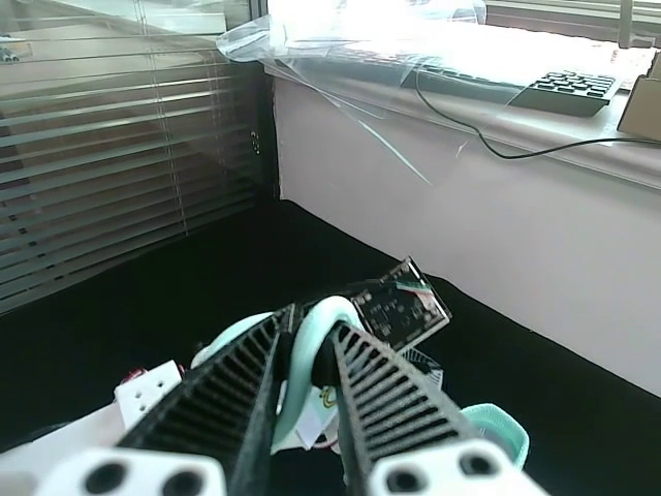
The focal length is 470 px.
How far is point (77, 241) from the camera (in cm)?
69.6
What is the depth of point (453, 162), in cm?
58.4
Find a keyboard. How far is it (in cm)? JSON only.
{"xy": [563, 91], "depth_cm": 48.4}
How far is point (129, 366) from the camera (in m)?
0.567
